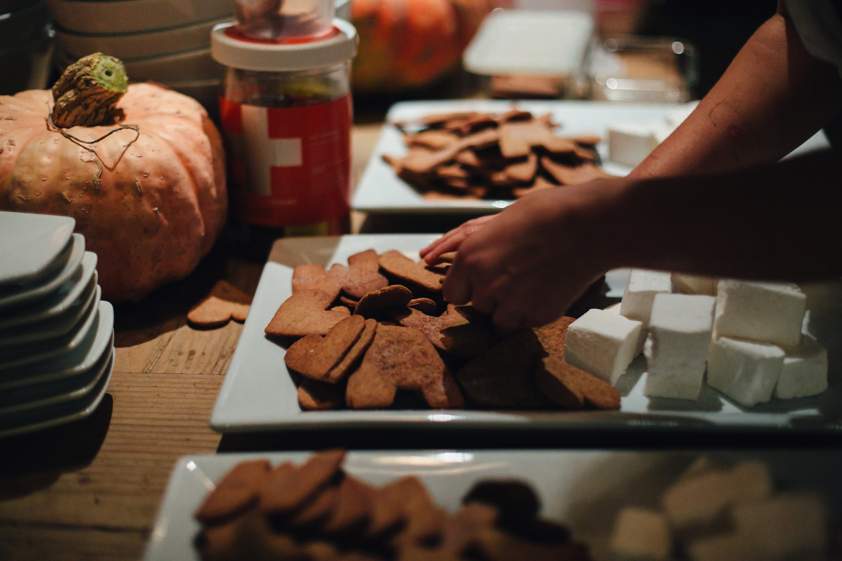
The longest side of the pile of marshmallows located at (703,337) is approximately 5.7 in.
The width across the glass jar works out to 3.6 in.
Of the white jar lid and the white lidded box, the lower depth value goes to the white jar lid.
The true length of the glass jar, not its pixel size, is 5.4 in.
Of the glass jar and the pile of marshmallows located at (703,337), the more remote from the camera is the glass jar.
